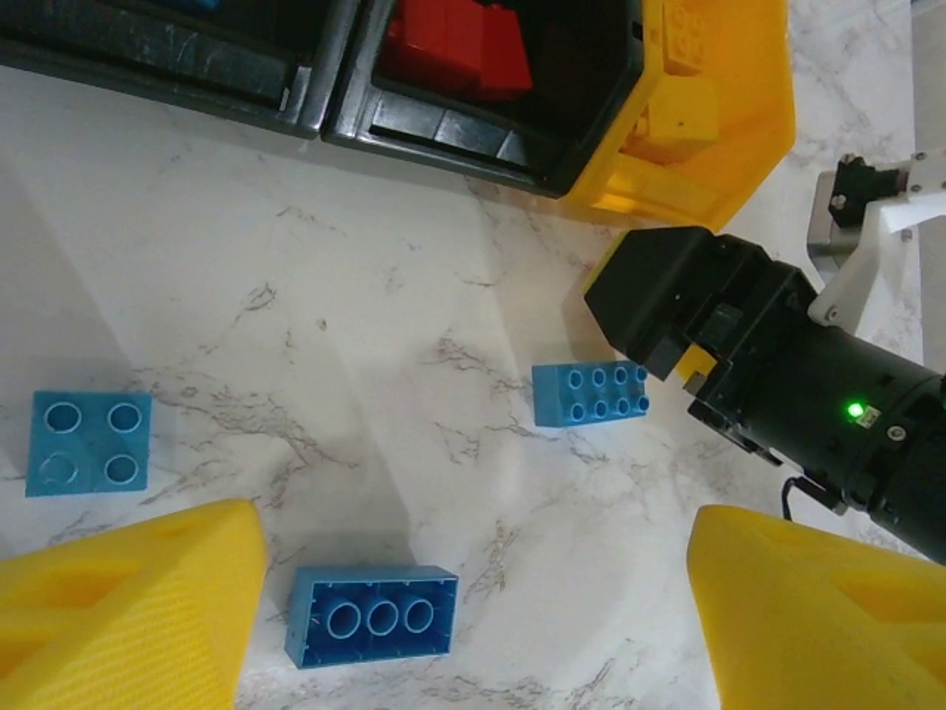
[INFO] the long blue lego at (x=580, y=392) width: 30 millimeters
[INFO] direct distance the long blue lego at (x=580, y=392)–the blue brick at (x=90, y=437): 205 millimeters
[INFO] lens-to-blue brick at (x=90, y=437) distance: 177 millimeters
